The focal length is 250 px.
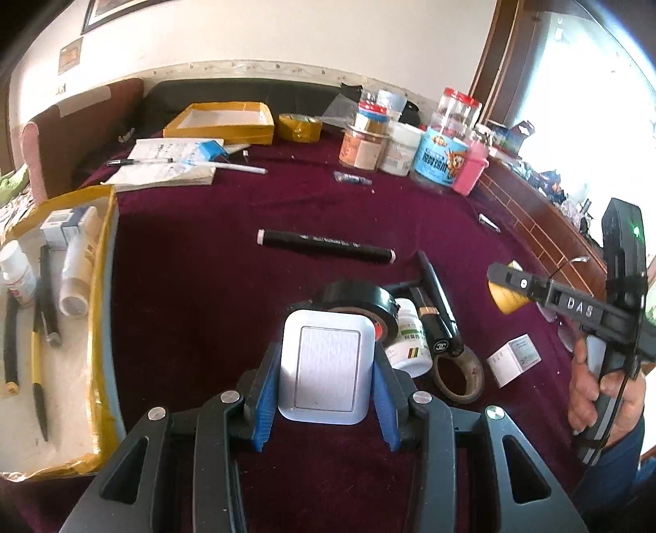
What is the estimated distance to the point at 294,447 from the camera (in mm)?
130

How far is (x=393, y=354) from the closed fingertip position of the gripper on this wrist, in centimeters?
5.9

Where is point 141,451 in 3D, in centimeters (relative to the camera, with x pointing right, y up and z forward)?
(-5.4, -5.0, 4.7)

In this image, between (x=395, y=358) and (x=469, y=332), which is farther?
(x=469, y=332)

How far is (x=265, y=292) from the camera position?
208 mm

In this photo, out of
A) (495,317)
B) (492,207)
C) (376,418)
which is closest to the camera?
(376,418)

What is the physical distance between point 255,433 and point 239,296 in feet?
0.48

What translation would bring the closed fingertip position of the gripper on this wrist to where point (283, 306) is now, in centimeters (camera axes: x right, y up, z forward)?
(-3.3, 1.5, 7.2)

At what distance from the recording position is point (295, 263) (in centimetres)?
23.9

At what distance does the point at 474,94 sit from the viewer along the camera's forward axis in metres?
1.06

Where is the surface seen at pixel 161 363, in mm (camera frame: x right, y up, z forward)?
(-114, -57, 143)

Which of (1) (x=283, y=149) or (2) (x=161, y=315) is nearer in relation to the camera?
(2) (x=161, y=315)

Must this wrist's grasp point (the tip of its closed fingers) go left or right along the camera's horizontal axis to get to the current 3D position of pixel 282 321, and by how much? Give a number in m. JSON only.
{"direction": "left", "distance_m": 0.032}

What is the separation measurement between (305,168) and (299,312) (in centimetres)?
36.0

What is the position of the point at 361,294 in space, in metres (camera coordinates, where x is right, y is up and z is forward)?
(0.022, -0.007, 0.151)

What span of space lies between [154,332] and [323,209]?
24.4cm

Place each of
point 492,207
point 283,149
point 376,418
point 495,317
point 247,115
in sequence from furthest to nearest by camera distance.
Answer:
point 247,115 > point 492,207 > point 283,149 > point 495,317 > point 376,418

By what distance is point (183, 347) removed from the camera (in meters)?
0.16

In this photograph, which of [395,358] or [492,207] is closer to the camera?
[395,358]

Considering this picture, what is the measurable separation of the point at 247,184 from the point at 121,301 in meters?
0.23

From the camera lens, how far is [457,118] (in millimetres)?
369

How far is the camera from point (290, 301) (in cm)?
20.7

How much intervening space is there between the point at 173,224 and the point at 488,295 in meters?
0.40

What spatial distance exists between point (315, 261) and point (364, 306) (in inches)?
4.22

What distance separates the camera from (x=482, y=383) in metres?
0.17

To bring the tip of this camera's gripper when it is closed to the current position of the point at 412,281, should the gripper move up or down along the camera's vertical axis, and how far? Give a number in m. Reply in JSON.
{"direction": "up", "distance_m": 0.037}

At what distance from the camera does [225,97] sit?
1097mm
